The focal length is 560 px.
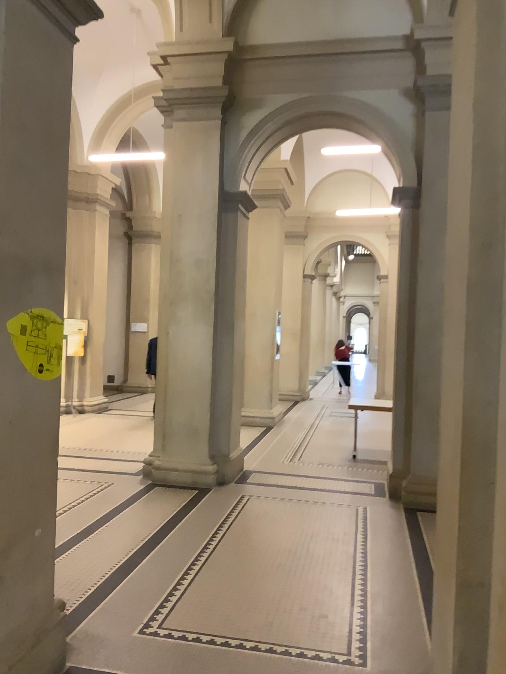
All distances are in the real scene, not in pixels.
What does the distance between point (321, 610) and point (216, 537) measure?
1.30 m

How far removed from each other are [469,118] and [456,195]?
0.25m

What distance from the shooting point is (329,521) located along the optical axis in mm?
4926

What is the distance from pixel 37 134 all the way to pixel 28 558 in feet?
6.04

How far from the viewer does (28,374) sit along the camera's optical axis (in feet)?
7.84

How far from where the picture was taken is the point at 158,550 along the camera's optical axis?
4.18 metres

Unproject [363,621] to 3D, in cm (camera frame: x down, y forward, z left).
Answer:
(170, 327, -65)

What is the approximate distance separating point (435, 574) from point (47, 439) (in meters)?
1.73

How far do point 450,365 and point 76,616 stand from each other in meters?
2.60

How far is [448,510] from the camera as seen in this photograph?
1909 mm

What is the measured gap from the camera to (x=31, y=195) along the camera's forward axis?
93.7 inches

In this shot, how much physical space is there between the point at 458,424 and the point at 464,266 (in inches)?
20.6

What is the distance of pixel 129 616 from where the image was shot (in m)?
3.22

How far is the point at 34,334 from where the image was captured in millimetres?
2391

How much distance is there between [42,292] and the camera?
2.44m

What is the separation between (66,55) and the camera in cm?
259

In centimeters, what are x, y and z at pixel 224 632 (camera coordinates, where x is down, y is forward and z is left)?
(166, 309, 15)

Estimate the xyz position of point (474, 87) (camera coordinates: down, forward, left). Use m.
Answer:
(-0.80, 1.85, -0.73)
